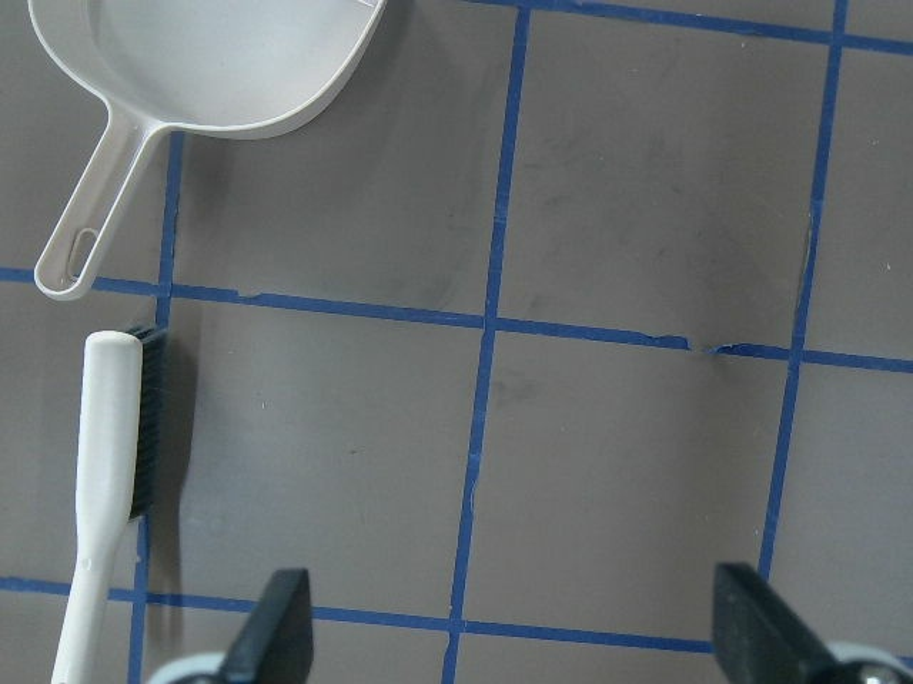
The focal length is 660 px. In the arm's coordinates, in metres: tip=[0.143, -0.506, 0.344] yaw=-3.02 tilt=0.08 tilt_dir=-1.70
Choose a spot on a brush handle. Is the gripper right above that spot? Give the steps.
Brush handle: pixel (111, 366)
Where the gripper would land: (468, 412)
Error right in the picture ≈ -0.239 m
Error up in the picture ≈ 0.042 m
Picture right, in the arm's axes = (cos(yaw), sin(yaw)) = (cos(-3.02), sin(-3.02)) = (-0.993, -0.121)
Picture up, in the arm's axes = (-sin(yaw), cos(yaw)) = (0.121, -0.993)
Move = error right × picture right + error up × picture up = -0.239 × (-0.993, -0.121) + 0.042 × (0.121, -0.993) = (0.242, -0.013) m
Target = tip + move = (0.143, -0.506) + (0.242, -0.013) = (0.385, -0.519) m
Distance to move = √(0.242² + (-0.013)²) = 0.242 m
Lined up (within 0.02 m)? 0.242 ≥ 0.02, so no
